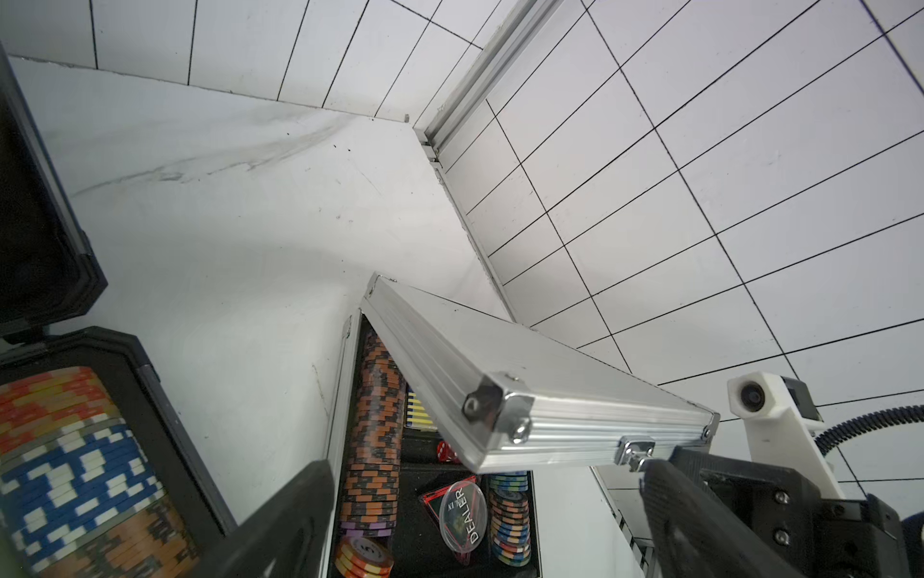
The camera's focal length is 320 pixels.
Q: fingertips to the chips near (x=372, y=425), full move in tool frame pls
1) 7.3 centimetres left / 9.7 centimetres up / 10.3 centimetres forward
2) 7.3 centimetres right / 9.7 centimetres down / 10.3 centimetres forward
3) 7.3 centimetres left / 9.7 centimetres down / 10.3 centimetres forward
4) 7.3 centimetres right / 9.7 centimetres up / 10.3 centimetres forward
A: 3
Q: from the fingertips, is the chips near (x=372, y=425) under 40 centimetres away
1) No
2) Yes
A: 2
